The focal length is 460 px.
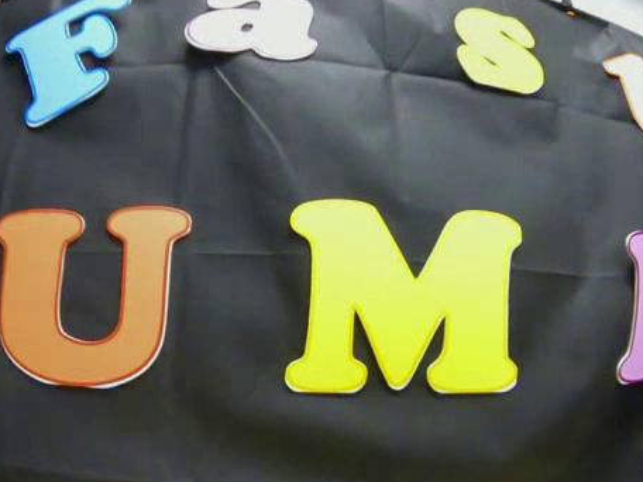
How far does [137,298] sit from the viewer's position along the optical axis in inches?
21.91

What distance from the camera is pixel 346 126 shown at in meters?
0.648

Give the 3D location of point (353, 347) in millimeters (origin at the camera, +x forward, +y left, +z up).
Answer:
(569, -43, -155)

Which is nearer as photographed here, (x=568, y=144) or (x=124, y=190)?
(x=124, y=190)

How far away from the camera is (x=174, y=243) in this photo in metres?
0.583

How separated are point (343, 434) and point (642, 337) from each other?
1.764 feet

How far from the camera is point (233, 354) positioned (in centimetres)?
55.1

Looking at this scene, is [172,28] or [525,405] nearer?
[525,405]

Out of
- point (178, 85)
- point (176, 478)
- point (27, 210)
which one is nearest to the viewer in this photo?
point (176, 478)

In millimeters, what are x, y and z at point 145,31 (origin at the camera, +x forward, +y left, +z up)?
(666, 278, 433)

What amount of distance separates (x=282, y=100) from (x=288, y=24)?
0.623ft

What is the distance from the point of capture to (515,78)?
2.387 feet

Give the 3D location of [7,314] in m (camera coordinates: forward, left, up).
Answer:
(0.522, 0.443, -0.095)

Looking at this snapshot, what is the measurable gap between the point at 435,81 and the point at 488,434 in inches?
24.69

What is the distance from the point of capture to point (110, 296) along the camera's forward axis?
1.831 feet

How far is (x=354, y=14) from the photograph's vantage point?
28.03 inches

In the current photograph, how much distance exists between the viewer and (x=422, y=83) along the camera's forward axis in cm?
69.0

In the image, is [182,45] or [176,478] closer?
[176,478]

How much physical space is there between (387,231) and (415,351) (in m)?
0.186

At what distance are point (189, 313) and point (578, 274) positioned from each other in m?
0.590

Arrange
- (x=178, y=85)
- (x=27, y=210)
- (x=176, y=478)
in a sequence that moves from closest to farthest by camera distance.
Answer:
(x=176, y=478), (x=27, y=210), (x=178, y=85)

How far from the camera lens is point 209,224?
23.48 inches

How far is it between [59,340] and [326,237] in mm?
396
